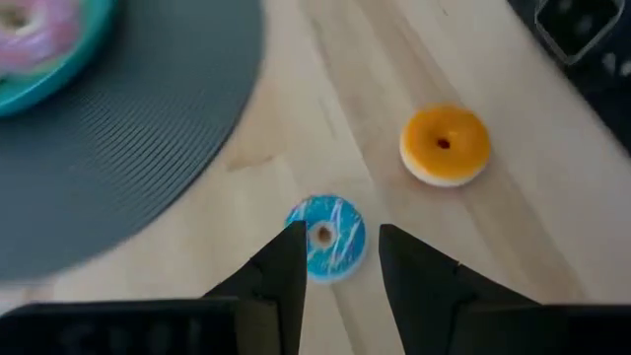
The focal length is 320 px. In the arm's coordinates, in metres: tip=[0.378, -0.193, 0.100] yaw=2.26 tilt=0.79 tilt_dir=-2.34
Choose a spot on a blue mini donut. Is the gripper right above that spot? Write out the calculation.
Blue mini donut: pixel (325, 237)
Going straight down, the gripper lands at: (352, 279)
Error right in the image ≈ -0.015 m
Error up in the image ≈ 0.023 m
Image right, in the arm's axes = (cos(yaw), sin(yaw)) = (cos(2.26), sin(2.26)) = (-0.636, 0.772)
Image up, in the arm's axes = (-sin(yaw), cos(yaw)) = (-0.772, -0.636)
Move = error right × image right + error up × image up = -0.015 × (-0.636, 0.772) + 0.023 × (-0.772, -0.636) = (-0.008, -0.026) m
New position = tip + move = (0.378, -0.193) + (-0.008, -0.026) = (0.370, -0.219) m
Length of the move = √((-0.008)² + (-0.026)²) = 0.027 m
Lined up (within 0.02 m)? 0.027 ≥ 0.02, so no
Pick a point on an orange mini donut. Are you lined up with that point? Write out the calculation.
Orange mini donut: pixel (446, 147)
Going straight down, the gripper lands at: (352, 279)
Error right in the image ≈ 0.064 m
Error up in the image ≈ 0.079 m
Image right, in the arm's axes = (cos(yaw), sin(yaw)) = (cos(2.26), sin(2.26)) = (-0.636, 0.772)
Image up, in the arm's axes = (-sin(yaw), cos(yaw)) = (-0.772, -0.636)
Move = error right × image right + error up × image up = 0.064 × (-0.636, 0.772) + 0.079 × (-0.772, -0.636) = (-0.102, -0.001) m
New position = tip + move = (0.378, -0.193) + (-0.102, -0.001) = (0.276, -0.194) m
Length of the move = √((-0.102)² + (-0.001)²) = 0.102 m
Lined up (within 0.02 m)? 0.102 ≥ 0.02, so no
